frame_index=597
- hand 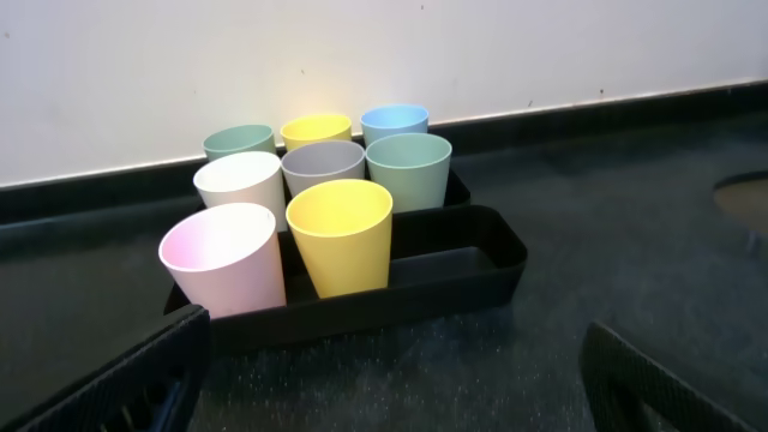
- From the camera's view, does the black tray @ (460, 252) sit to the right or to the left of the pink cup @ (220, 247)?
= right
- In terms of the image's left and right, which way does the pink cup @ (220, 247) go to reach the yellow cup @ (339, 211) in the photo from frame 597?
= right
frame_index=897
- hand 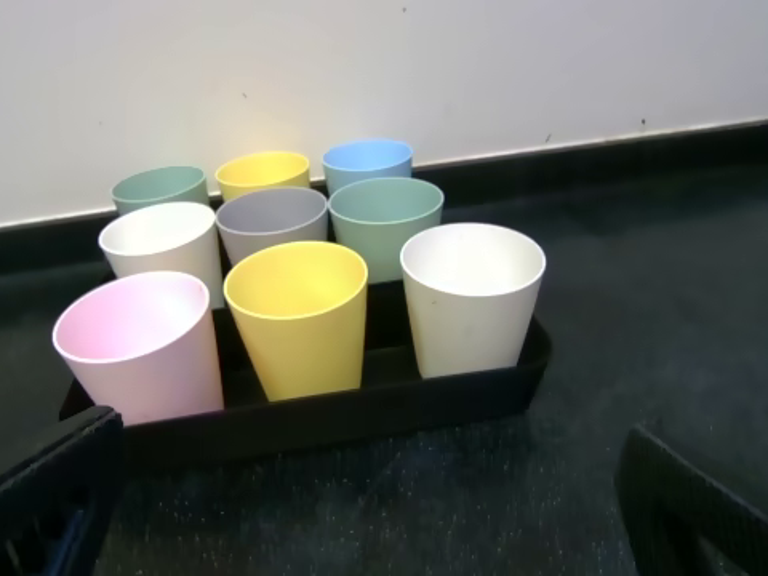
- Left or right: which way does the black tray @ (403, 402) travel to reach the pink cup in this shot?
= left
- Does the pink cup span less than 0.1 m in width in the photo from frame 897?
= yes
